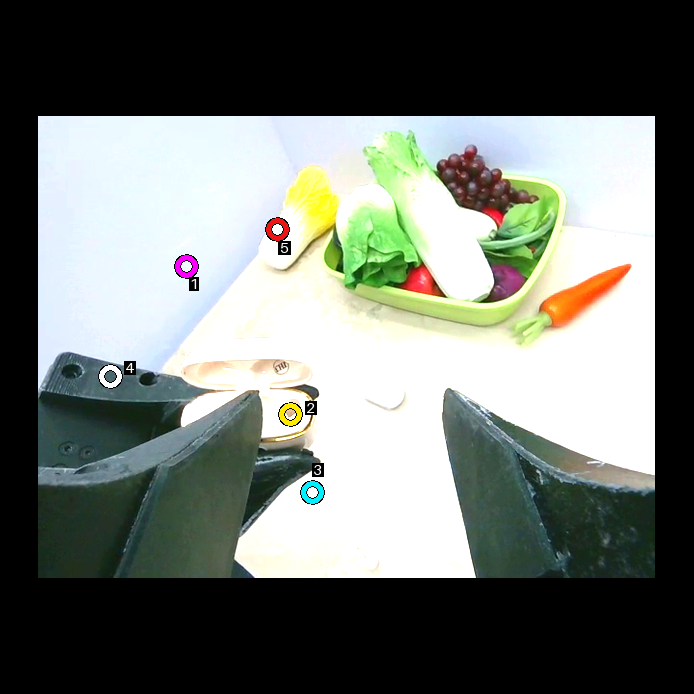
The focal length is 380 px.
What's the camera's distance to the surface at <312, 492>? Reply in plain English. The distance between the lens and the surface at <312, 492> is 51.8 cm.
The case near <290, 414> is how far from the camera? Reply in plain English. The case near <290, 414> lies at roughly 15.8 cm from the camera.
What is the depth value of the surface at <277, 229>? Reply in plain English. From the lens, the surface at <277, 229> is about 74.9 cm away.
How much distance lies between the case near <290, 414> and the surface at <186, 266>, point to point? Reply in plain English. A string stretched from the case near <290, 414> to the surface at <186, 266> would measure 70.1 cm.
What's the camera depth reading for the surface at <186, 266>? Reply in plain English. The surface at <186, 266> has a depth from the camera of 75.5 cm.
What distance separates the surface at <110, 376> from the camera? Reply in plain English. Looking through the camera, the surface at <110, 376> is about 17.7 cm away.
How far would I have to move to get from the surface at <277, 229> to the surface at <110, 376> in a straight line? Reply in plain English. The vector from the surface at <277, 229> to the surface at <110, 376> has a length of 62.8 cm.
